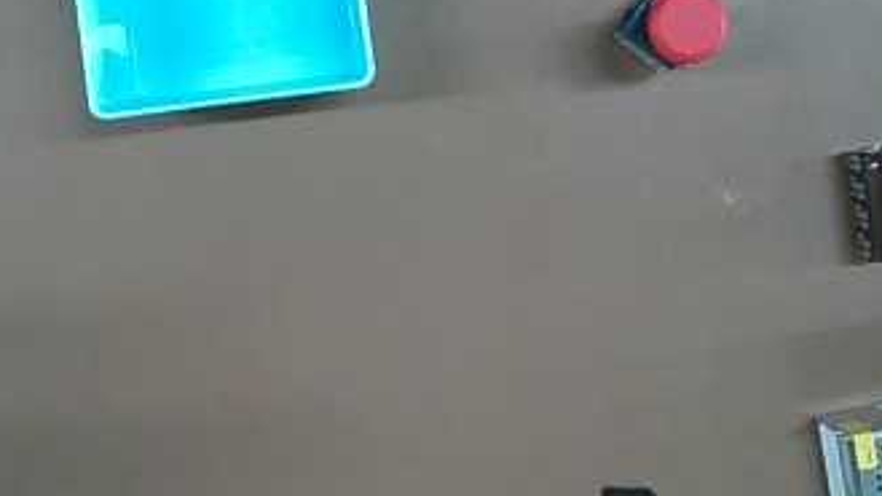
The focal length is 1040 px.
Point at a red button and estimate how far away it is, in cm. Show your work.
Pixel: (687, 17)
Opposite edges: (647, 25), (727, 25)
Span in the image = 727 - 647 = 80 px
Real span ≈ 4.0 cm
Distance = focal length · real span / span in the image = 1040 · 4.0 / 80 = 52.0 cm
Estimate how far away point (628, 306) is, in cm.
58.9
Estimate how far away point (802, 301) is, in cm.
58.7
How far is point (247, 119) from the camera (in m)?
0.59
